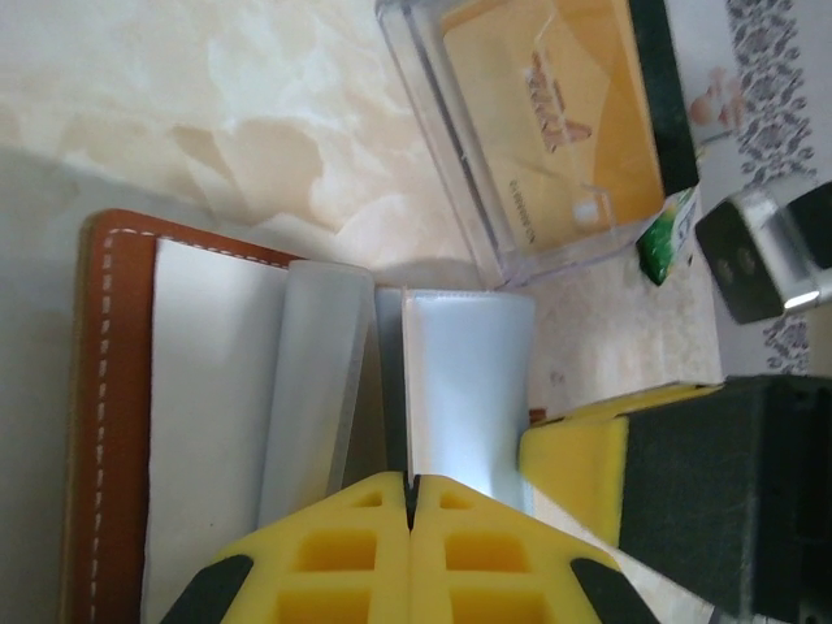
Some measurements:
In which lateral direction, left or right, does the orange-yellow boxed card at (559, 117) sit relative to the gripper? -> From what I can see, right.
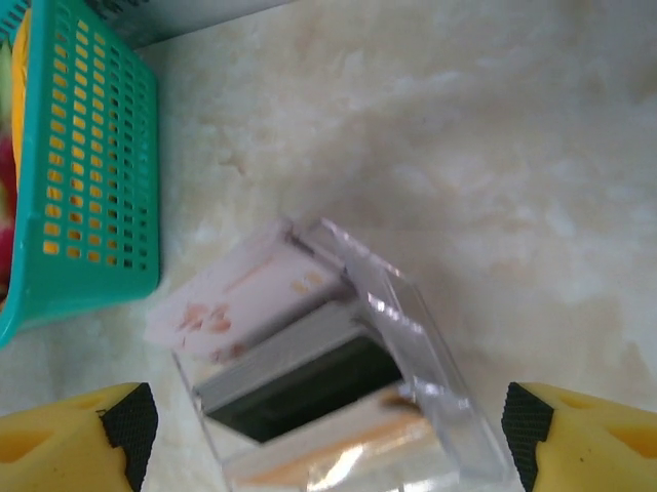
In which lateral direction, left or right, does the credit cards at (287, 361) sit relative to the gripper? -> From what I can see, left.
